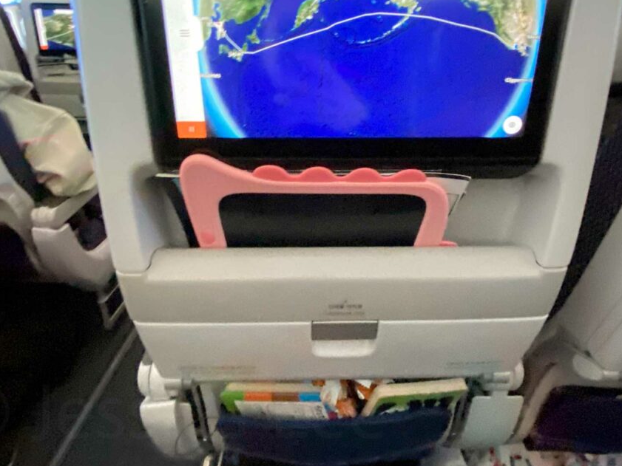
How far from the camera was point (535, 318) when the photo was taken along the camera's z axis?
689 millimetres

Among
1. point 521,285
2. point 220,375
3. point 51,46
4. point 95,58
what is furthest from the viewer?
point 51,46

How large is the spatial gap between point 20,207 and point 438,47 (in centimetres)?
141

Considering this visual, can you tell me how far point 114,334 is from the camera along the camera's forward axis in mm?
1921

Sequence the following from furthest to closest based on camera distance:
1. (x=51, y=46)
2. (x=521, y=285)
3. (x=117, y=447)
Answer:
(x=51, y=46) > (x=117, y=447) > (x=521, y=285)

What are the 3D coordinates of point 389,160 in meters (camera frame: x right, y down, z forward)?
(0.09, -0.09, 0.62)

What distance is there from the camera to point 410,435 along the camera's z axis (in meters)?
0.79

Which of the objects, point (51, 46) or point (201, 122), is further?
point (51, 46)

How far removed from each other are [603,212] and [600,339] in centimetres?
20

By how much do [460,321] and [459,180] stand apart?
19cm

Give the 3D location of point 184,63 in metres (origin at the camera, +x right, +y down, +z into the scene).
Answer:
(-0.14, -0.18, 0.56)

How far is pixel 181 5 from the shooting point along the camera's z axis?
1.75 feet

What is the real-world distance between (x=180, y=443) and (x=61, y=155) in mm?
1066

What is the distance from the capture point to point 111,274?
6.22ft

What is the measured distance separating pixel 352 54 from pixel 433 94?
0.34 ft

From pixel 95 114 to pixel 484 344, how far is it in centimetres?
58

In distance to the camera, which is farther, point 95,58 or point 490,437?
point 490,437

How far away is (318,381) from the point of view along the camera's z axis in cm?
82

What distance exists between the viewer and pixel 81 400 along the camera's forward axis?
5.38 ft

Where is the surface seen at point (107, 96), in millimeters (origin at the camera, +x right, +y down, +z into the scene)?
(-211, -142, 545)

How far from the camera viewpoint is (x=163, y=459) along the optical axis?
56.0 inches

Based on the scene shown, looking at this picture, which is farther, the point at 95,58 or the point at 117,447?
the point at 117,447

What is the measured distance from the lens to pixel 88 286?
1801 millimetres
